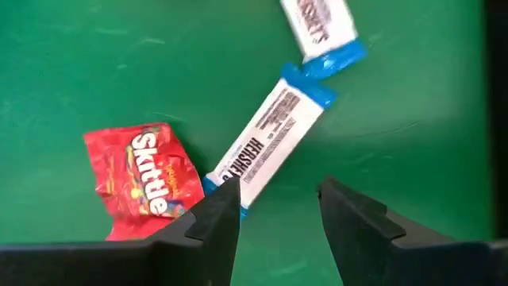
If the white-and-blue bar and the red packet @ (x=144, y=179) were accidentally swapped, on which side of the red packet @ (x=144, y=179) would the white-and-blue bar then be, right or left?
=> Left.
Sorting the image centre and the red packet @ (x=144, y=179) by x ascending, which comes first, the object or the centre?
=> The object.
